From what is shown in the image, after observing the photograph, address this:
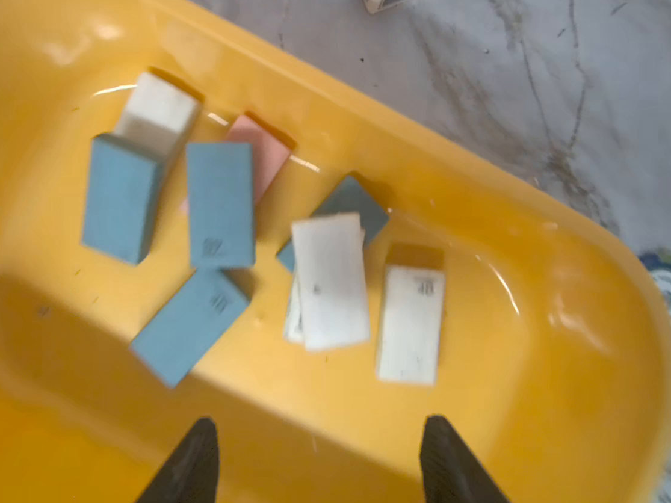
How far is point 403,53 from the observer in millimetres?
173

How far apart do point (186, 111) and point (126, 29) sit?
0.034 meters

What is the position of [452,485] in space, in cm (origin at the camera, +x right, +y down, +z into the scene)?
(2.1, 4.0, 8.1)

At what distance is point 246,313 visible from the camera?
174 millimetres

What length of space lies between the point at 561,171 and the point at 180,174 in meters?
0.167

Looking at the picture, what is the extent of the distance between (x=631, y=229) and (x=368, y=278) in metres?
0.123

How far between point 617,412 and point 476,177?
0.087 meters

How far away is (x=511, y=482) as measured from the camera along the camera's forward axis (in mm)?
172

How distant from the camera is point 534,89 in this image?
179 millimetres

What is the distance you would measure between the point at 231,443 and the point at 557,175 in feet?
0.590

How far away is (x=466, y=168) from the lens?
11.6cm

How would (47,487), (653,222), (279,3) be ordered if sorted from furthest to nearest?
(653,222)
(279,3)
(47,487)

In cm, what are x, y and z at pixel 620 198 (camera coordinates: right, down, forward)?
(12.9, -2.3, 18.7)

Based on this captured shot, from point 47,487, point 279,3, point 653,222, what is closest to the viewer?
point 47,487

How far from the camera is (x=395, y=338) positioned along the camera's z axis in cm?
17.0

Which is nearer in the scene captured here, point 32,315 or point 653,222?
point 32,315

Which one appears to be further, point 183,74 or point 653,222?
point 653,222

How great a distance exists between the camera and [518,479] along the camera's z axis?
0.169m

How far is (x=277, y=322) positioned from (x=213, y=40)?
108 millimetres

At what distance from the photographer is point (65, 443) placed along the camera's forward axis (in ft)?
0.530

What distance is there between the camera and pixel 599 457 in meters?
0.141

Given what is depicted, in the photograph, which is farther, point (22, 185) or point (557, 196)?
point (557, 196)

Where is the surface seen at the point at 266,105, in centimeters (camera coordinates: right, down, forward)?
(-2.6, -5.2, 14.8)
